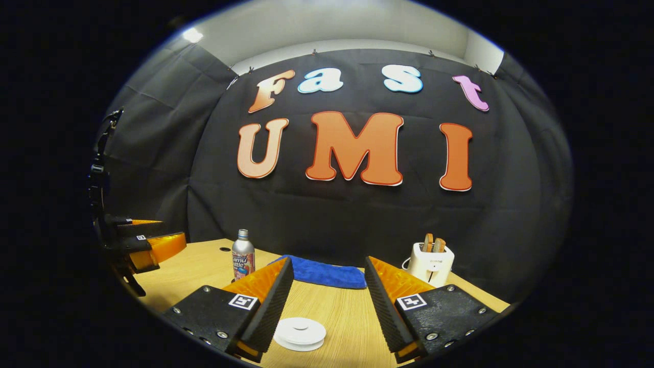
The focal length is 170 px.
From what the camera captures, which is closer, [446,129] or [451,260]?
[451,260]

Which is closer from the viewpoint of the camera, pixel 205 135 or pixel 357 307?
pixel 357 307

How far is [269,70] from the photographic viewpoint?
841 mm

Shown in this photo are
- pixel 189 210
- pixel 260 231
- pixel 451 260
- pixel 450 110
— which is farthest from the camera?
pixel 189 210

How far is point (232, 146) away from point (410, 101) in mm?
973

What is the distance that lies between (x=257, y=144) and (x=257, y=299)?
2.778ft

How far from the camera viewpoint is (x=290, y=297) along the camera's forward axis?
36.0cm

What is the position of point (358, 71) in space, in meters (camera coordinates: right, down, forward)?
(0.158, -0.698, 0.642)

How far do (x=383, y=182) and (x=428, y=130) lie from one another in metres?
0.312

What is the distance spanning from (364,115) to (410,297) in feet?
2.301

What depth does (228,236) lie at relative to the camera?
79.5 centimetres

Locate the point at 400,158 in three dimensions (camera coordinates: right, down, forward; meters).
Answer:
(0.273, -0.126, 0.566)

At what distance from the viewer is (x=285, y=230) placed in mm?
696

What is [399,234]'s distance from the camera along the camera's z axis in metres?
0.569

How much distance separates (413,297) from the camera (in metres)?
0.066

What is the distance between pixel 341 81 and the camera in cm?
66.8

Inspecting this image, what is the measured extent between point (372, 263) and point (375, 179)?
19.62 inches

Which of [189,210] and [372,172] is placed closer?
[372,172]

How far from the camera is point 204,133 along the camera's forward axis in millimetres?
900

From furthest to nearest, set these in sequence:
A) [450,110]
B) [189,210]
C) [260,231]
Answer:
[189,210] > [260,231] > [450,110]

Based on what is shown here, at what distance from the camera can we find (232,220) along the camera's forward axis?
0.793m

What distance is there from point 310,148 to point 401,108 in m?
0.444

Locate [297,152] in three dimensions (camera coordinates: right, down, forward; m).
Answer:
(-0.136, -0.181, 0.699)
